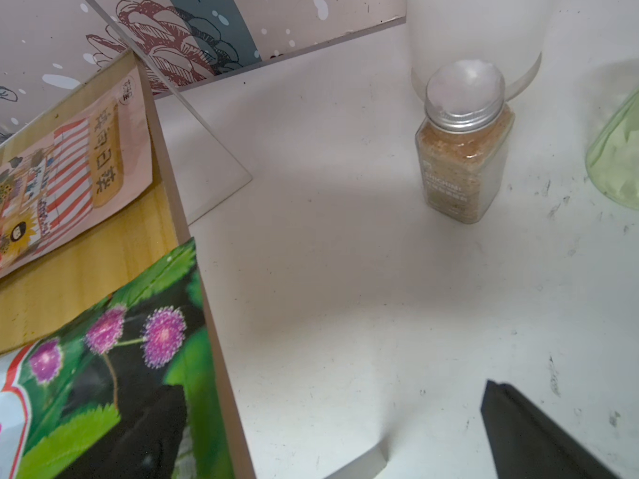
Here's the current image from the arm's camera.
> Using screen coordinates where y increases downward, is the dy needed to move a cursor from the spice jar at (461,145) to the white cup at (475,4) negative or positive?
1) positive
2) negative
2)
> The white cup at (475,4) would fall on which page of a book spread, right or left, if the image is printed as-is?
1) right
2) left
1)
